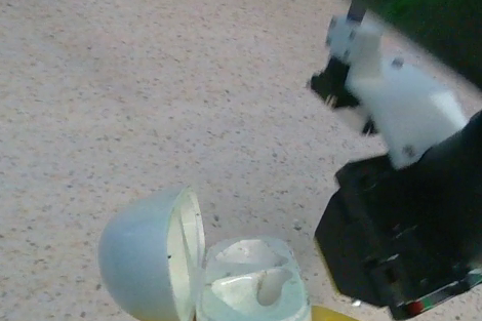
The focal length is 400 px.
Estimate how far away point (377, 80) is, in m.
0.190
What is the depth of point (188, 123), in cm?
35.3
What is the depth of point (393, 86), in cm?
19.0
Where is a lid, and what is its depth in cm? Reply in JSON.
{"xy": [151, 251], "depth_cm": 6.4}
